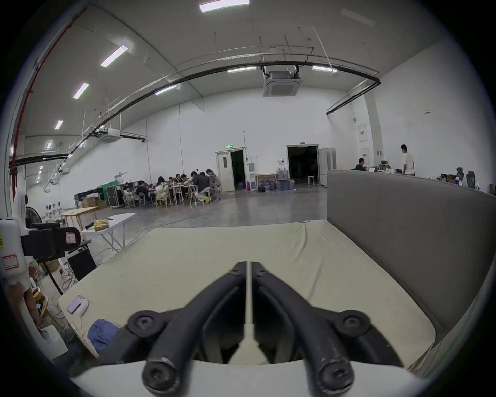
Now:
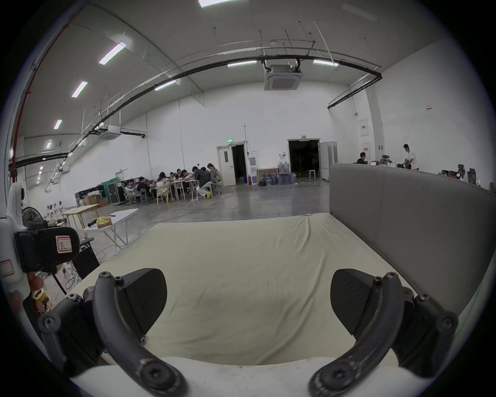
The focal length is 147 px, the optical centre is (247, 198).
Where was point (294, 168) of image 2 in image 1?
[293, 174]
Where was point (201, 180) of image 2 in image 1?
[200, 186]
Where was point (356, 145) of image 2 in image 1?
[355, 151]
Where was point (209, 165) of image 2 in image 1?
[208, 171]
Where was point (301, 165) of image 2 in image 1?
[300, 171]
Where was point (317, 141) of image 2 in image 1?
[316, 147]
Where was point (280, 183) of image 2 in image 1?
[278, 189]
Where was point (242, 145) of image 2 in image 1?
[241, 151]
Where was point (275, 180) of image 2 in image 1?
[274, 186]
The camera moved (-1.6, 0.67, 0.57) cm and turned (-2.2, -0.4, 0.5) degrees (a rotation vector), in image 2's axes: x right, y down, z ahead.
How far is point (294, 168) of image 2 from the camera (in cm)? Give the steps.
In image 1: (293, 174)
Lens distortion: small
Corrected for the turn = (293, 174) rotated by (2.2, 0.4, -0.5) degrees = (294, 168)
Shift in x = 294 - 294 = 0 px, too small to triangulate
Depth by eye ≈ 722.5 cm
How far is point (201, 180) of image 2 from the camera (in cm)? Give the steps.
In image 1: (200, 186)
Lens distortion: small
Corrected for the turn = (200, 186) rotated by (2.2, 0.4, -0.5) degrees = (201, 181)
Shift in y = 181 - 180 = 1 px, too small to triangulate
Depth by eye ≈ 490.6 cm
